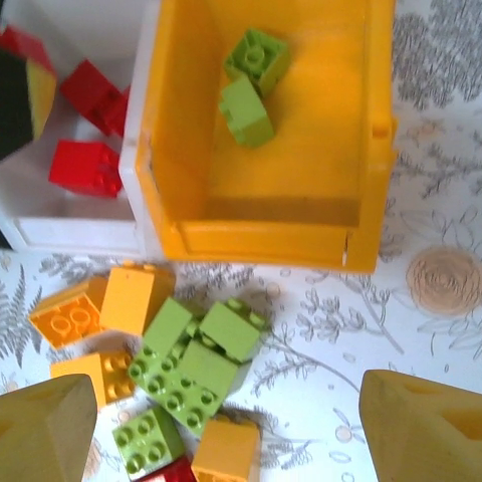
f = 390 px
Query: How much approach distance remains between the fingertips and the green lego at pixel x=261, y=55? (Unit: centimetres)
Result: 21.3 centimetres more.
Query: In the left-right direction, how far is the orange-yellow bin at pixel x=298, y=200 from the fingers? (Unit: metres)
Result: It comes to 0.048 metres to the right.
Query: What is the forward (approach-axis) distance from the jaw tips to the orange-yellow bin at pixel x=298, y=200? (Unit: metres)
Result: The orange-yellow bin at pixel x=298, y=200: 0.167 metres.
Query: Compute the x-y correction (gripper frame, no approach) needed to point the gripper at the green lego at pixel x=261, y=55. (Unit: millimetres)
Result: It's 26 millimetres to the right and 73 millimetres up.
